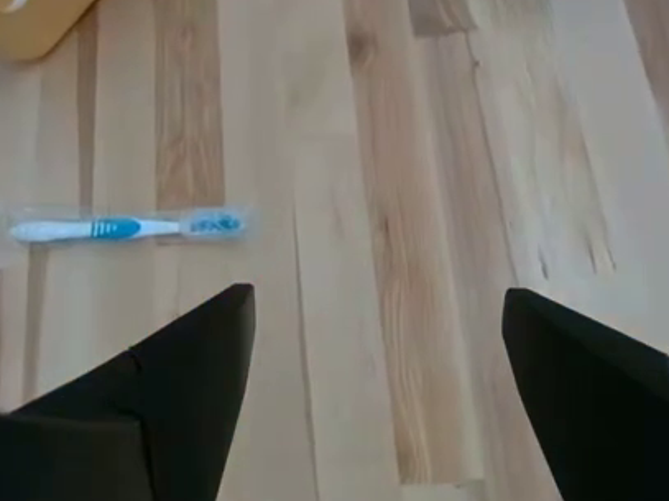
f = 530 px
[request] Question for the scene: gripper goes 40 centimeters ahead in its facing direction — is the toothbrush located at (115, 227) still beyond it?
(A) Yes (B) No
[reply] (B) No
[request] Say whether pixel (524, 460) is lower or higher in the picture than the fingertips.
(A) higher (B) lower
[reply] (B) lower
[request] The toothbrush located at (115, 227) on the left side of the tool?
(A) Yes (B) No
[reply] (A) Yes
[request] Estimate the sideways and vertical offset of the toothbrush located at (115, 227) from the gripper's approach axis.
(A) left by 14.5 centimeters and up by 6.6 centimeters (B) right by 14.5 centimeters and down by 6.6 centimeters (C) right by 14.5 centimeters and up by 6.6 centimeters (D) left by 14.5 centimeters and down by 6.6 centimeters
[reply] (D) left by 14.5 centimeters and down by 6.6 centimeters
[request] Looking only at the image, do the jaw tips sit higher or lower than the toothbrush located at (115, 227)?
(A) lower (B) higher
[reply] (A) lower
